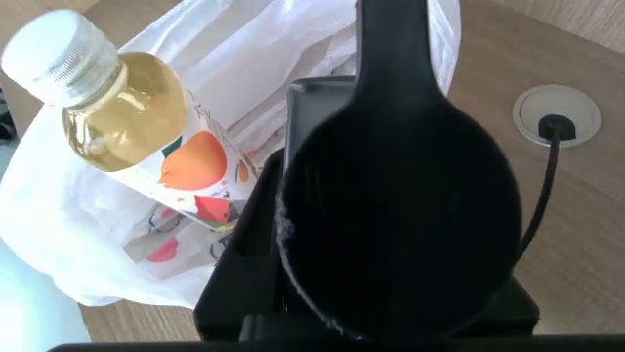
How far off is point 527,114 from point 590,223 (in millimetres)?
95

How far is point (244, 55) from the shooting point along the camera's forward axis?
0.970 feet

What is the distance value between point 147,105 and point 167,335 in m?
0.195

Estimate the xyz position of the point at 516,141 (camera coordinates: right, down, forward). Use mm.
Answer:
(165, -27, 254)

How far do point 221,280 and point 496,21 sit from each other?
357mm

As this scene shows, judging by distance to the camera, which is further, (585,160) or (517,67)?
(517,67)

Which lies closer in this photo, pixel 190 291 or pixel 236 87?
pixel 190 291

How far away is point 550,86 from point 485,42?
0.236 feet

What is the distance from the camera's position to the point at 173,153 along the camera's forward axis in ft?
0.562

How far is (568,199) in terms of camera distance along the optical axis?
225mm

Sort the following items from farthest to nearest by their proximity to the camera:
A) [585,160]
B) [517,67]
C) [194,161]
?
[517,67] > [585,160] > [194,161]

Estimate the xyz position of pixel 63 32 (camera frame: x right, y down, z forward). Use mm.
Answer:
(-99, -57, 126)

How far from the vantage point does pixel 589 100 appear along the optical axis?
25.5cm

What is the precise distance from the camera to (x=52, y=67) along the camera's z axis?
0.124m

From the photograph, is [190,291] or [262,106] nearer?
[190,291]

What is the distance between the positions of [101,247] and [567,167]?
13.33 inches

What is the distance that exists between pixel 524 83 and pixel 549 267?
0.519 ft

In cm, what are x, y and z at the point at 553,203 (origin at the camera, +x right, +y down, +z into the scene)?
(17.4, 2.1, 22.6)

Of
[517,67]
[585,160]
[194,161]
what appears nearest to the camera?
[194,161]

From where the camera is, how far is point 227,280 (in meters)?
0.077

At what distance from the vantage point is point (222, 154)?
0.666 ft

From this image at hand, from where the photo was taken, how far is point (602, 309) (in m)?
0.194

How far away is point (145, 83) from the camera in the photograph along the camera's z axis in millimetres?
155
